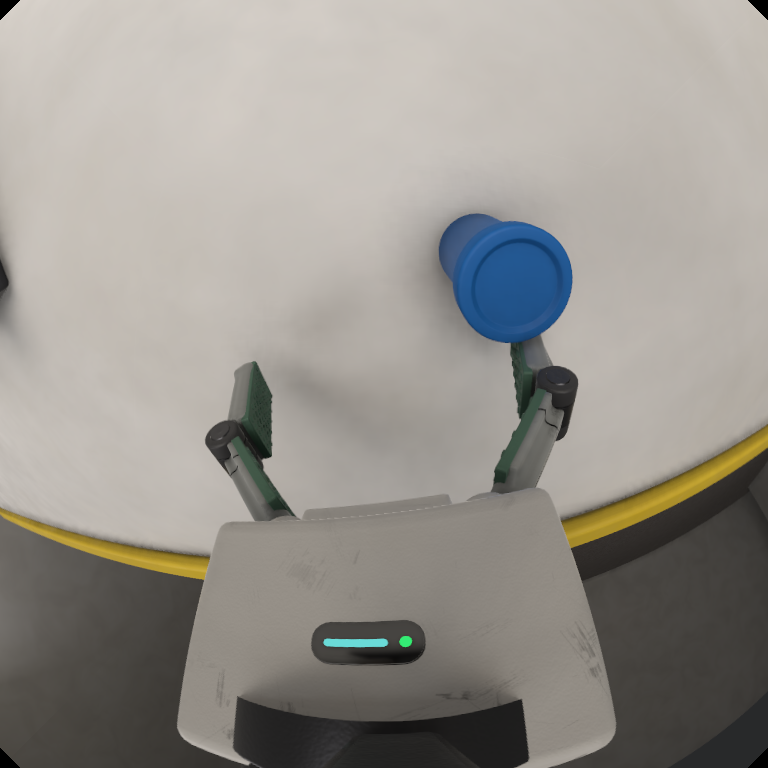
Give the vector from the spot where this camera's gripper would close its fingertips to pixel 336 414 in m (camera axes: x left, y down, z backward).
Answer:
(0.033, 0.035, -0.065)

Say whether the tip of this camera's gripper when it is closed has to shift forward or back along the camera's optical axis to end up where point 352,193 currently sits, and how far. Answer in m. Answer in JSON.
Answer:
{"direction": "back", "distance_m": 0.020}

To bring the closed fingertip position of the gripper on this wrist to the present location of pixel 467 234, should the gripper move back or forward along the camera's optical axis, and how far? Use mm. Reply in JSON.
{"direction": "back", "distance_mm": 37}

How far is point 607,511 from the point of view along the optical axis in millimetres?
321

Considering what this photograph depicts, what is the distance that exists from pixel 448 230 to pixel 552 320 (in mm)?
68

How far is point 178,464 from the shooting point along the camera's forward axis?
26.1 cm

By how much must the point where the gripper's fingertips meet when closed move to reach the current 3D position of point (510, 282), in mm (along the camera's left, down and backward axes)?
(-47, -25, 50)

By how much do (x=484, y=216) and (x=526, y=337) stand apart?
6.3 cm

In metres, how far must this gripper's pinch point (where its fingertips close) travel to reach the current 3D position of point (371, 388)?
0.055

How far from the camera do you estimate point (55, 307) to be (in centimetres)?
15.5

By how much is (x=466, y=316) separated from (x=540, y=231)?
43 mm

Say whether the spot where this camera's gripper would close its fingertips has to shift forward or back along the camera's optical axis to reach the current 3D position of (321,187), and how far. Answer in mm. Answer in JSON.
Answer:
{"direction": "back", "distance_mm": 23}

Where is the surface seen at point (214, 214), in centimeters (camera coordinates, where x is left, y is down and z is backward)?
(9.1, -9.1, -13.8)

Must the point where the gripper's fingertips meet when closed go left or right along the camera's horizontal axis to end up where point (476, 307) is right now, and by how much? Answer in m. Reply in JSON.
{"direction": "right", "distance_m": 0.035}

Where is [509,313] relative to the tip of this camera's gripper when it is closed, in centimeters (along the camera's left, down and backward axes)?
(-4.9, -1.4, 4.2)

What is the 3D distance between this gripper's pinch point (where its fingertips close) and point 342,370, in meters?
0.050

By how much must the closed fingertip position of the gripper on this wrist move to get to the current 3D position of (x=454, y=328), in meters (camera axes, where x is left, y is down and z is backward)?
(-0.042, -0.020, -0.026)

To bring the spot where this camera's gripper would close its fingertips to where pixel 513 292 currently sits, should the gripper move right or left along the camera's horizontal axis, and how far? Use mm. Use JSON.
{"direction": "right", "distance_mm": 49}

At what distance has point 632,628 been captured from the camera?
99.33 inches

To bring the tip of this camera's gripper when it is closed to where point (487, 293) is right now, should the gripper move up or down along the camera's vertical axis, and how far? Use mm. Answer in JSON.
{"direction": "up", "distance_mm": 20}
